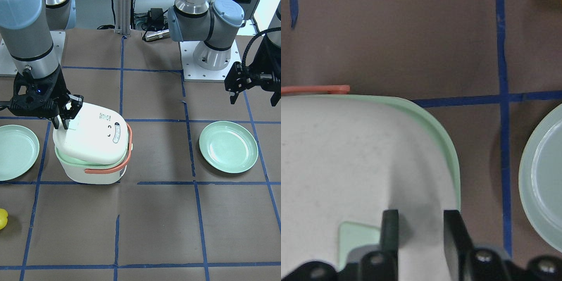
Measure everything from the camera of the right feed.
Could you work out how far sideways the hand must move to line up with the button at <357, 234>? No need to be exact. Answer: It's 3 centimetres left.
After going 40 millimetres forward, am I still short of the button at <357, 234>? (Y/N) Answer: N
